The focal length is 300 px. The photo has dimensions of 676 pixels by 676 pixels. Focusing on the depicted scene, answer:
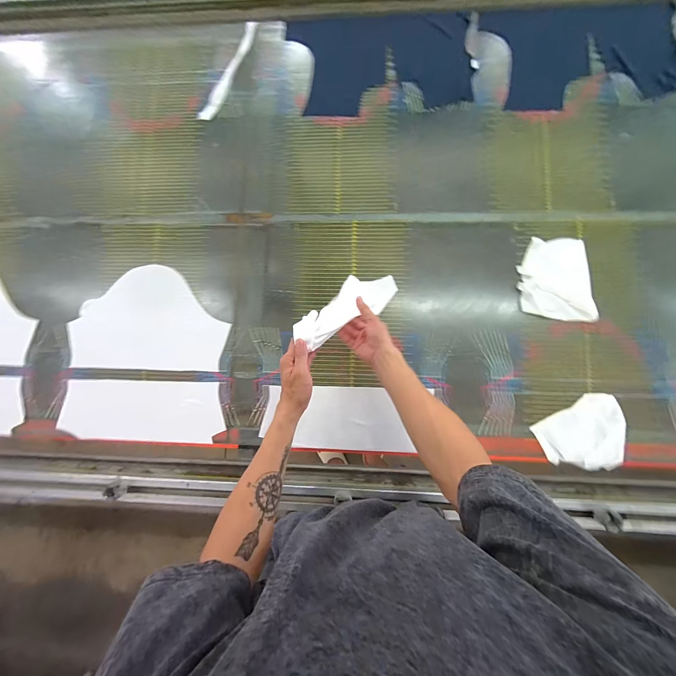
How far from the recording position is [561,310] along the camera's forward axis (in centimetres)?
66.5

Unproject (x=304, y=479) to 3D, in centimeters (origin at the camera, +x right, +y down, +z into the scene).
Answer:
(-7.1, 29.9, 63.5)

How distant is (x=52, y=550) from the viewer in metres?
1.37

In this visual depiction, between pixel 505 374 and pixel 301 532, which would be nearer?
pixel 301 532

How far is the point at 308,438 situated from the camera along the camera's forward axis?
0.65m

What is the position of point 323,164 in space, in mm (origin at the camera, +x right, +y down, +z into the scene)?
(-35, -431, 746)

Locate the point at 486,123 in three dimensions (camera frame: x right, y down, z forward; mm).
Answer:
(363, -526, 736)

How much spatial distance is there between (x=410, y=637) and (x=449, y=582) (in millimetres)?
55

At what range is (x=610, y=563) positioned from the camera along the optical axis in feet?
0.82

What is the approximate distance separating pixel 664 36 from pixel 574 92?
249 mm

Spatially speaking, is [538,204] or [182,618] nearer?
[182,618]

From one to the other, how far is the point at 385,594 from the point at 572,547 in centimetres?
17.4

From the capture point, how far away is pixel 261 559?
1.340ft

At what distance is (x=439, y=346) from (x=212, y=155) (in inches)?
29.29

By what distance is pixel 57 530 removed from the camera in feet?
4.50

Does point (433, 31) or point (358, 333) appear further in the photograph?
point (433, 31)

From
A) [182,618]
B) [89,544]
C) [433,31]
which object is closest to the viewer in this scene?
[182,618]

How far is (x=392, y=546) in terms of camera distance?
0.32m

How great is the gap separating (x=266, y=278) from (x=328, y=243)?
0.586 ft

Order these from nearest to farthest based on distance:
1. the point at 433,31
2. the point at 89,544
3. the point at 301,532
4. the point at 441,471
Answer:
1. the point at 301,532
2. the point at 441,471
3. the point at 433,31
4. the point at 89,544

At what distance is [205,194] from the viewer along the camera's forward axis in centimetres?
77.2

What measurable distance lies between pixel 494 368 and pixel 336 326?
0.38 m

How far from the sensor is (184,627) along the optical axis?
280 mm
